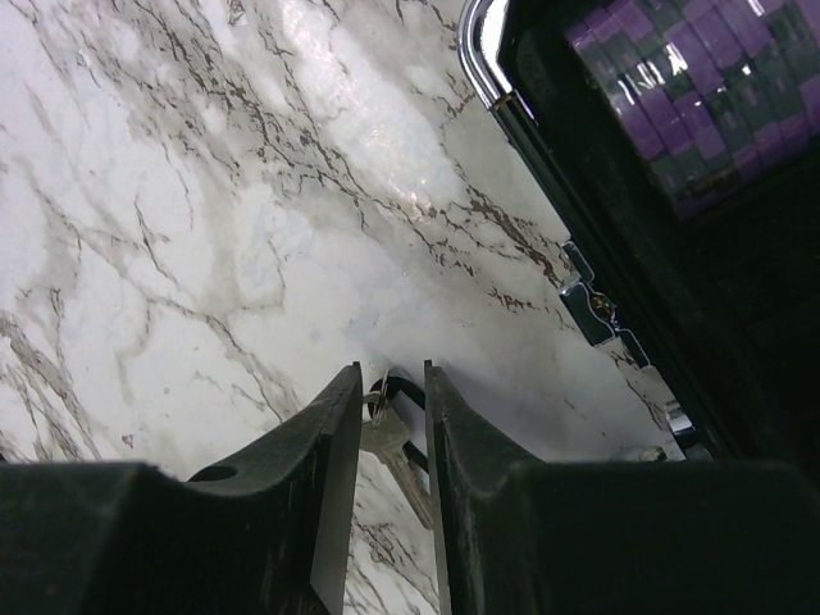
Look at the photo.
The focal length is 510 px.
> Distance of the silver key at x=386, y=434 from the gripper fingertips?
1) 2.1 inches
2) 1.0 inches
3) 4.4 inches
2) 1.0 inches
